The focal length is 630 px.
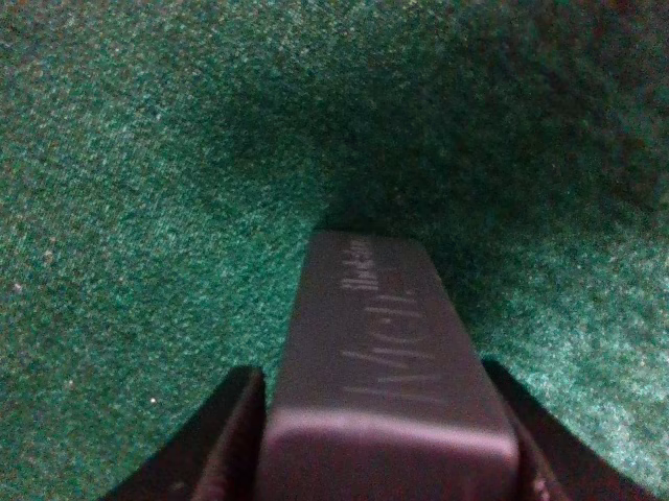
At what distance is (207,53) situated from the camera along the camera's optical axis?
0.147 meters

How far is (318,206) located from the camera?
0.154m

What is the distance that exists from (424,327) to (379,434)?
30mm

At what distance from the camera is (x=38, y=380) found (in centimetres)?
17.2

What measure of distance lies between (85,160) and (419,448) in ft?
0.381

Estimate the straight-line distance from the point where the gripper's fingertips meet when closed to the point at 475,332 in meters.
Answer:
0.047

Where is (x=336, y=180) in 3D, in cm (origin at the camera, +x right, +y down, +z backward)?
(-0.1, -1.7, -15.2)

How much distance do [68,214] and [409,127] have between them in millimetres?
87

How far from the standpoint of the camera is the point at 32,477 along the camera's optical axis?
0.589ft

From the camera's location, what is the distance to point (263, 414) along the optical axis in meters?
0.117

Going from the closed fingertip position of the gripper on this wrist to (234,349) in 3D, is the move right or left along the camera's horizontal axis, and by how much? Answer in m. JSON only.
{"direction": "left", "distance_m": 0.031}

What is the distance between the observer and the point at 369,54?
0.472 ft

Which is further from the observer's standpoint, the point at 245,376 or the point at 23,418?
the point at 23,418

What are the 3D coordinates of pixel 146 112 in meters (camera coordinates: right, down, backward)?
(-0.046, -0.034, -0.152)

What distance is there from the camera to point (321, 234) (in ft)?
0.497

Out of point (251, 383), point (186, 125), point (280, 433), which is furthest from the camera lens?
point (186, 125)

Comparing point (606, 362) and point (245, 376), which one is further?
point (606, 362)

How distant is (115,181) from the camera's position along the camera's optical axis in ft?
0.514

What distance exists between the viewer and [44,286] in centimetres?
16.5

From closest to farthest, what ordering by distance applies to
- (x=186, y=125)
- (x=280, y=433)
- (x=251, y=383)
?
1. (x=280, y=433)
2. (x=251, y=383)
3. (x=186, y=125)

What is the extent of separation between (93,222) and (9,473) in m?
0.079

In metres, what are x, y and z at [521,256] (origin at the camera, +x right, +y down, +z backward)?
(0.043, 0.001, -0.152)

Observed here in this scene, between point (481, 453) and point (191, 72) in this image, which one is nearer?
point (481, 453)

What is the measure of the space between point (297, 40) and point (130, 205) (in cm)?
5.7

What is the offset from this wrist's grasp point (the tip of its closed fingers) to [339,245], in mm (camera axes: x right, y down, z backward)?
(-4, -32, -18)

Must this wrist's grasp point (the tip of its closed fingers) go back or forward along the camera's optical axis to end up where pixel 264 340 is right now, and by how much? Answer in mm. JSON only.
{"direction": "forward", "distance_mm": 40}

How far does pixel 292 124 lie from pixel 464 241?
0.050 metres
